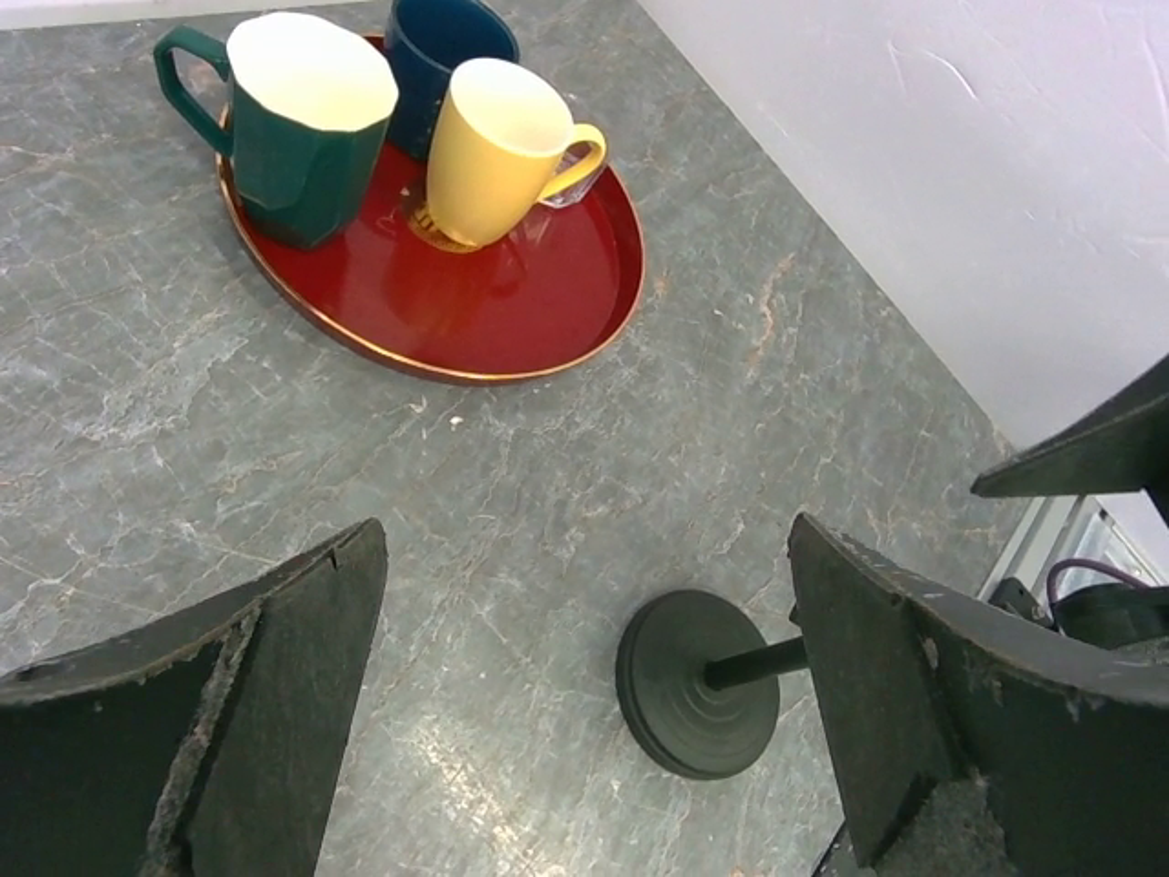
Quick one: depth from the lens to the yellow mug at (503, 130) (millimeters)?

Depth: 431 millimetres.

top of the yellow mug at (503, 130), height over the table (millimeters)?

It reaches 108 millimetres.

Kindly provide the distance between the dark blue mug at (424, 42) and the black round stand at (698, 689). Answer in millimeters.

473 millimetres or so.

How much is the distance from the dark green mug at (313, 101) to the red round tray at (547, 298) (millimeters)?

Around 209 millimetres, point to point.

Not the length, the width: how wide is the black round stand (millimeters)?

roughly 111 millimetres

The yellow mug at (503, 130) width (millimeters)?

I'd put it at 117 millimetres.

